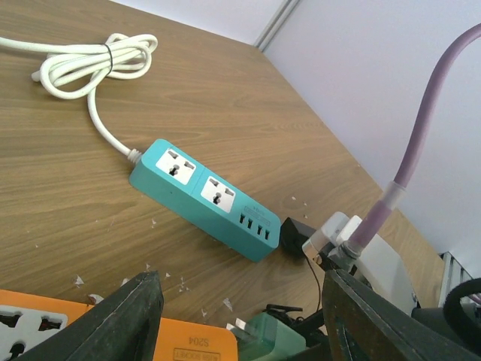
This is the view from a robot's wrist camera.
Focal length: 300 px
What's the left-right and up-down distance between where the gripper is pointing and the plug seen at (264, 338)?

1.7 centimeters to the right and 11.5 centimeters down

What is the lateral distance, with direction, from the gripper tips to the teal power strip seen at (170, 177)?

6.4 centimeters to the left

Find the distance between the plug seen at (264, 338) and the camera.

20.6 centimeters

would 7.3 centimeters of forward travel leave the gripper short of the teal power strip seen at (170, 177)
(yes/no)

Yes

